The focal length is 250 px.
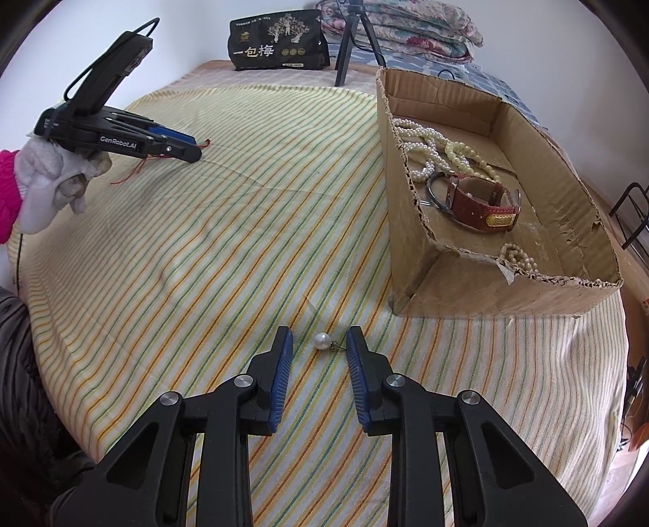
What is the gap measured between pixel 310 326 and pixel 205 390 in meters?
0.066

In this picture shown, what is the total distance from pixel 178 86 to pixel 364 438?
72.4cm

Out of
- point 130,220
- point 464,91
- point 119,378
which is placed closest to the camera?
point 119,378

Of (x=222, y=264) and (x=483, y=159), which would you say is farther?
(x=483, y=159)

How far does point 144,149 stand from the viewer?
149mm

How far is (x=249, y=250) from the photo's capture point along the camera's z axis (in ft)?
0.494

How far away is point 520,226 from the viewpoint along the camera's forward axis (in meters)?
0.151

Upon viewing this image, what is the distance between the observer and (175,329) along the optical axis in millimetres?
123

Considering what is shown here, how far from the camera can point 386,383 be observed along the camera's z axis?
0.240 feet

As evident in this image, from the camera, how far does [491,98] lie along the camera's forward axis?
19.1 centimetres

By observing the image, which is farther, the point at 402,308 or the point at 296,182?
the point at 296,182

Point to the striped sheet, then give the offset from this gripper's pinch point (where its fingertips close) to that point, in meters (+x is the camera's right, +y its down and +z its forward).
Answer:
(227,251), offset (-0.059, -0.048, 0.022)

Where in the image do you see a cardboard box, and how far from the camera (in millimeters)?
[487, 292], 89 millimeters

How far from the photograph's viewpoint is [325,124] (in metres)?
0.239

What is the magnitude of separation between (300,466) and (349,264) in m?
0.112

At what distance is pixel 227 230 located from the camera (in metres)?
0.160

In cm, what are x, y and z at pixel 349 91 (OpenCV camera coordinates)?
(4.2, -25.1, 28.5)

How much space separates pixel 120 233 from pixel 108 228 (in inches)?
1.03

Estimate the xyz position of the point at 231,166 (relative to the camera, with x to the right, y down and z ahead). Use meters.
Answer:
(-0.077, -0.091, 0.197)
